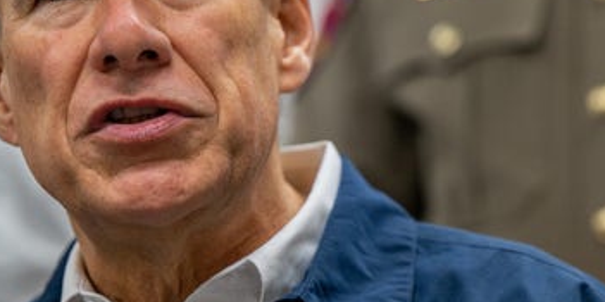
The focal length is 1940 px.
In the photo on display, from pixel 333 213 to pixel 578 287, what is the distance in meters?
0.29

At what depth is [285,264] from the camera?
2.11m

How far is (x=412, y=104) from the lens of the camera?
3.16 metres

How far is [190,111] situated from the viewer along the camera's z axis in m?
2.02

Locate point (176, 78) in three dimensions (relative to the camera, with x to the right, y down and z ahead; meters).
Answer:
(-0.13, -0.08, 2.03)

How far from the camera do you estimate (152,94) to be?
2009 millimetres

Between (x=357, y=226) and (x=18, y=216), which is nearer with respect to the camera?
(x=357, y=226)

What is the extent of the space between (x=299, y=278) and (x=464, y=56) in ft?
3.52

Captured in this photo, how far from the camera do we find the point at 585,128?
9.63 ft

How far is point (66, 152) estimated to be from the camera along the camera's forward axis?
6.79 feet

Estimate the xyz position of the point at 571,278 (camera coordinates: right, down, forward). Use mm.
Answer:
(287, 136, 2067)

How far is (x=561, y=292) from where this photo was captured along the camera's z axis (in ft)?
6.72

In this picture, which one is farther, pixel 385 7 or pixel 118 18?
pixel 385 7

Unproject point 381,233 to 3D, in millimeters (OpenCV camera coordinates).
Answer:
(89, 93, 2182)

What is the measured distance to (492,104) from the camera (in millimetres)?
3059

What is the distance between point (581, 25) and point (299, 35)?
85 cm

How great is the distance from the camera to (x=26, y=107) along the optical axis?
7.01 ft

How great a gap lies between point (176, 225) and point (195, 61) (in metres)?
0.18

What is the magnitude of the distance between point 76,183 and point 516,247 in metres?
0.49

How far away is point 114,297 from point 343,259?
276mm

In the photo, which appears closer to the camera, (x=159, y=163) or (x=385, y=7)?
(x=159, y=163)
